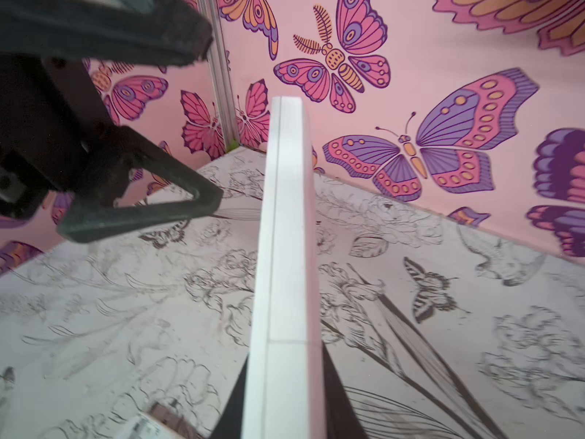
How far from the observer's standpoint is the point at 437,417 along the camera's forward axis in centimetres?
23.5

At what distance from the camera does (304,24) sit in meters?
0.449

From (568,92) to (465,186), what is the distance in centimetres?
15.4

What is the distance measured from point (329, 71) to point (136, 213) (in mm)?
452

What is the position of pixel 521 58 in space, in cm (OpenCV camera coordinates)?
(28.7, -19.0, 31.4)

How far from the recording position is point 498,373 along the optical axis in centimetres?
25.9

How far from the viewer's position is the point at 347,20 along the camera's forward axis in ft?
1.326

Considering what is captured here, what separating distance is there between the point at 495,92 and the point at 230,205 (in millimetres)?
444

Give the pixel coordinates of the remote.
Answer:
(286, 266)

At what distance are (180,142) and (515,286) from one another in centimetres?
68.2

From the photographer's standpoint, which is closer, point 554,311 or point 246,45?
point 554,311

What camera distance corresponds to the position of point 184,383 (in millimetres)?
258

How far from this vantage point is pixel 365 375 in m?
0.261

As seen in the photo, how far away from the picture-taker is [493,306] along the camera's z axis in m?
0.312

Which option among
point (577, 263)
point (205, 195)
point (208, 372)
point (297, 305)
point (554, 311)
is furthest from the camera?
point (577, 263)

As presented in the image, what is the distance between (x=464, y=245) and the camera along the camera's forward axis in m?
0.385

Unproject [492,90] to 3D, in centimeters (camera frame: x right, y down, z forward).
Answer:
(27.6, -16.6, 34.5)

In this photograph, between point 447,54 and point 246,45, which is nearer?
point 447,54
